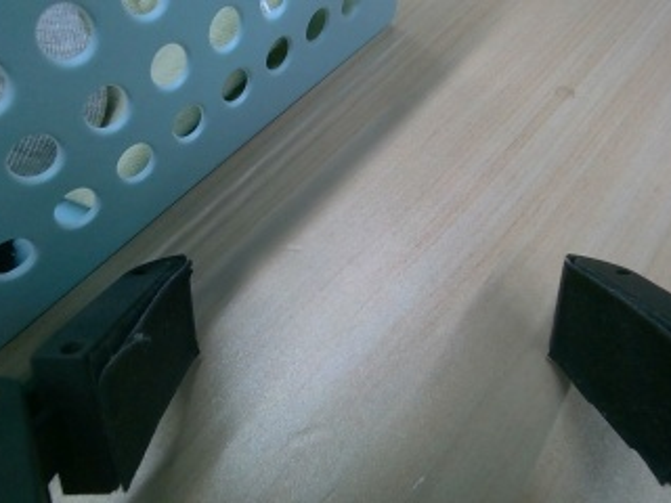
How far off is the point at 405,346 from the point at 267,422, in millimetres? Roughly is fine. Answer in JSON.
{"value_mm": 34}
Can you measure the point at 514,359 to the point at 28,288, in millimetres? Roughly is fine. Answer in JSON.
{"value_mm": 106}
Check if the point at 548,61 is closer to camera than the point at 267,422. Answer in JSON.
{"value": false}
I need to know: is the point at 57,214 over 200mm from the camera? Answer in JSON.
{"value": false}
